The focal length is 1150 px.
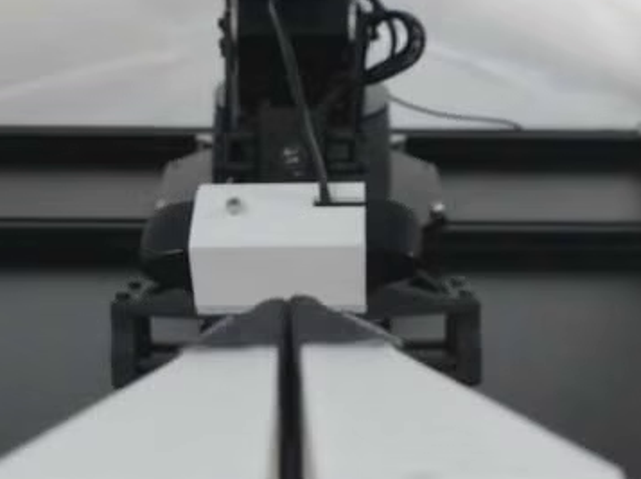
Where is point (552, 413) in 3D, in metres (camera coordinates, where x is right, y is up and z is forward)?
(0.124, -0.094, 0.615)

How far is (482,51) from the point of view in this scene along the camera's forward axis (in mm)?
954

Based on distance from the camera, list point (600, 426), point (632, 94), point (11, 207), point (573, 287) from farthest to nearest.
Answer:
1. point (632, 94)
2. point (11, 207)
3. point (573, 287)
4. point (600, 426)

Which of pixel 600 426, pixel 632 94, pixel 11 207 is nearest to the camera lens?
pixel 600 426

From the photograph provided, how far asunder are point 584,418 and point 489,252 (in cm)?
18.9

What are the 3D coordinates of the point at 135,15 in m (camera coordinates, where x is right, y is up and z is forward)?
(-0.150, 0.183, 0.934)

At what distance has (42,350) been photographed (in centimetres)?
66.8

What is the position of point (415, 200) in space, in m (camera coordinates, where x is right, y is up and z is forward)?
(0.068, 0.028, 0.827)

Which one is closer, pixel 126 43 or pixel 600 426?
pixel 600 426

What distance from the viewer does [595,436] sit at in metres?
0.597

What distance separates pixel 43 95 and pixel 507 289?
1.472ft

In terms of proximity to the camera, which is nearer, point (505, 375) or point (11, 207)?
point (505, 375)

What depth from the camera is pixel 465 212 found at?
83.2cm

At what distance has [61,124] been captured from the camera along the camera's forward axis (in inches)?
38.44

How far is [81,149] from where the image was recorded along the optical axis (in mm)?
921

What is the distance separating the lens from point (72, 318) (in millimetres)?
700

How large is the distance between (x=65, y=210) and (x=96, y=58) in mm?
174

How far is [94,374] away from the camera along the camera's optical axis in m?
0.648

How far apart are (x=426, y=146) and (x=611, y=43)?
0.590 feet

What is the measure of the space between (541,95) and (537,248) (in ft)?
0.779

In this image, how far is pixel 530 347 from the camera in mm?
672

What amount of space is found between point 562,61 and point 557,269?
267 mm
